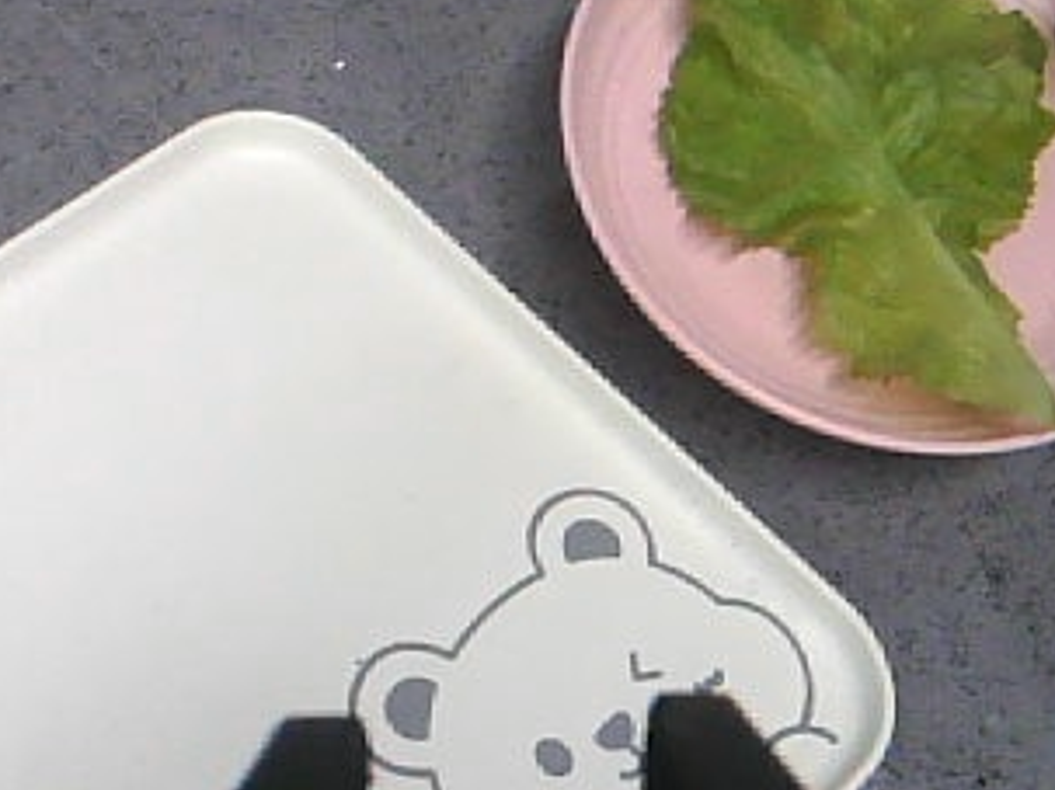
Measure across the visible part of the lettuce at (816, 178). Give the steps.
Actual size ~ 11.1 cm
Endpoints: (674, 180), (1032, 176)
Apparent size = sqrt((1032 - 674)**2 + (180 - 176)**2) = 358 px
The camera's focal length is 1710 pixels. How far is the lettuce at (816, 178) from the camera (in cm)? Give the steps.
Distance from the camera = focal length * actual size / apparent size = 1710 * 11.1 / 358 = 53.0 cm
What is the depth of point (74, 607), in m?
0.427
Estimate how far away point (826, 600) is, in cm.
45.6
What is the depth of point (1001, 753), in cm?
45.6
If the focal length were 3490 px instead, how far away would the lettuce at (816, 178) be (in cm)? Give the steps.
Distance from the camera = focal length * actual size / apparent size = 3490 * 11.1 / 358 = 108.2 cm
